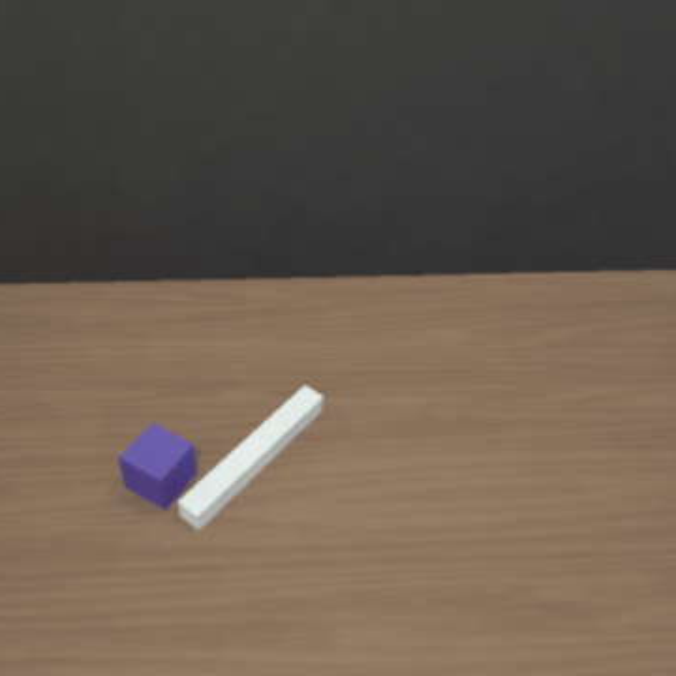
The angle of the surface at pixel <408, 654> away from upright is 90 degrees.
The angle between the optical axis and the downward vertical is 47 degrees.
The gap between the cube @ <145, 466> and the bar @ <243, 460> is 0.011 m.
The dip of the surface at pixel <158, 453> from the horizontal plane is 0 degrees.
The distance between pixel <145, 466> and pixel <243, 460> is 0.072 m.
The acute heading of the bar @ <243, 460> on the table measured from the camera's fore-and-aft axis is 32 degrees.
